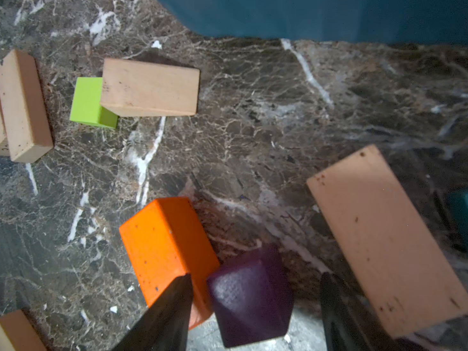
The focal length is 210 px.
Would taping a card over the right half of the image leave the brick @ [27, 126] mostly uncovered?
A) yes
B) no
A) yes
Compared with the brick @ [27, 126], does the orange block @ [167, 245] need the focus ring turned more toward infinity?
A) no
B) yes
A) no
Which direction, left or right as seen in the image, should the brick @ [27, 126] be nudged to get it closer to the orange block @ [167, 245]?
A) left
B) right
B) right
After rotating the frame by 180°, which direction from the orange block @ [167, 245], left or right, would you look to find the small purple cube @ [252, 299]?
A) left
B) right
A) left
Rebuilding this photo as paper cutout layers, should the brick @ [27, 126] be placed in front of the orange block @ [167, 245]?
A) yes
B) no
B) no
